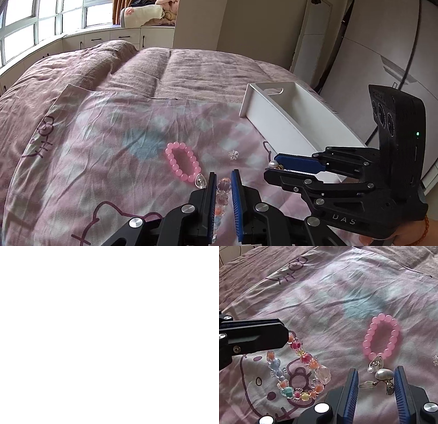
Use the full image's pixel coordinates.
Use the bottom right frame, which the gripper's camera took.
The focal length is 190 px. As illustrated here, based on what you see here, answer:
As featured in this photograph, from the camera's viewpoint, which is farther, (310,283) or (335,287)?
(310,283)

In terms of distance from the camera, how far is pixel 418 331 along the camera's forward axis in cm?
26.2

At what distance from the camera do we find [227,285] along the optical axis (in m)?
0.67

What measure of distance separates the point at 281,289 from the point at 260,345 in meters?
0.34

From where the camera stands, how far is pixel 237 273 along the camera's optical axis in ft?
2.43

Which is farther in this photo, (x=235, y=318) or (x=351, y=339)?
(x=235, y=318)

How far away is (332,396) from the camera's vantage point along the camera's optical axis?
98 millimetres

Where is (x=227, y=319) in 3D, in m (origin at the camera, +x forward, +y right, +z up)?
(0.134, -0.084, 0.011)

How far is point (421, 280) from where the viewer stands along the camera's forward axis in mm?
339

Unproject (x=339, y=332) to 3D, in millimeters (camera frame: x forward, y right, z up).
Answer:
(305, 18, 4)

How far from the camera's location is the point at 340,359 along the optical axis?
0.27m

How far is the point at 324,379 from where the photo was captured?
16.7 centimetres

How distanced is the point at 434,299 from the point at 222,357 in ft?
1.07

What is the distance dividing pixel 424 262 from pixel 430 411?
1.487ft

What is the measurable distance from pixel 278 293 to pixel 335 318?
18.3 centimetres

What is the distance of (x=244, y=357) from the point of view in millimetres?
303

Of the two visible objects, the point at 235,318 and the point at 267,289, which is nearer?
the point at 235,318
